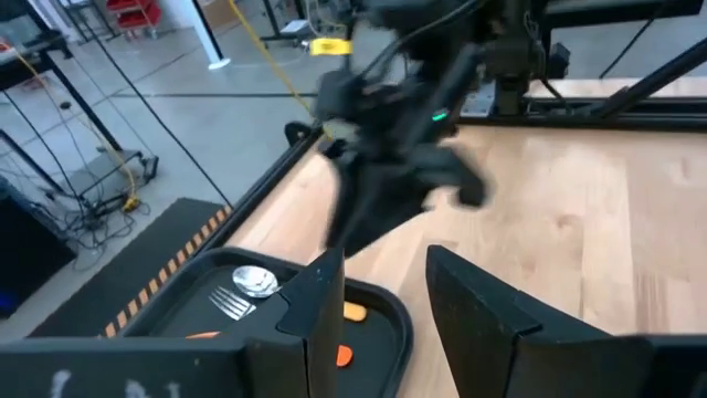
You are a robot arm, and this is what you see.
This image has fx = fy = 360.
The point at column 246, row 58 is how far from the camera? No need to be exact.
452 cm
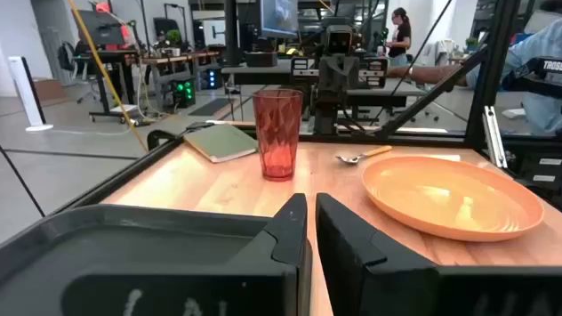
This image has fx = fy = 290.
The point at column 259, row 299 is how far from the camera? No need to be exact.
4 cm
